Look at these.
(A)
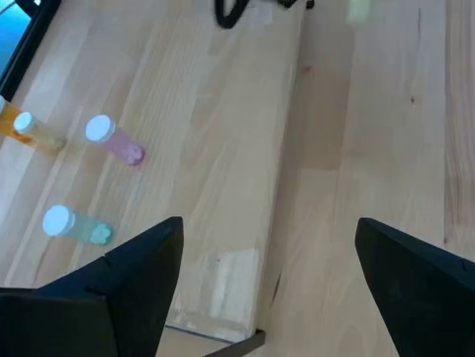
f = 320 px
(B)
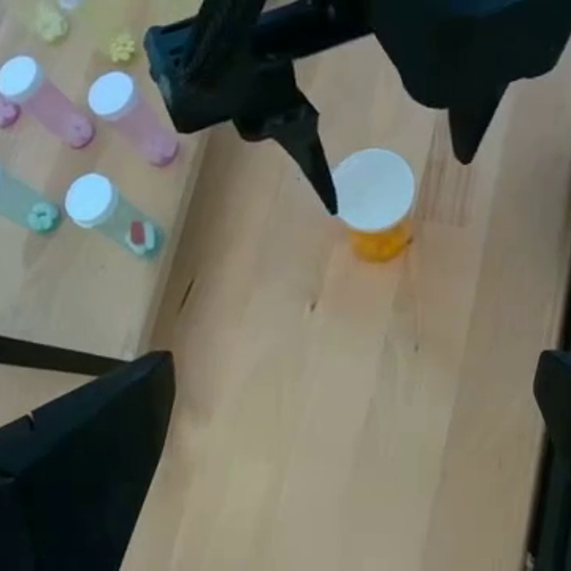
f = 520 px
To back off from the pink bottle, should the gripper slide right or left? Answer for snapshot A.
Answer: right
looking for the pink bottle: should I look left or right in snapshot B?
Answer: left
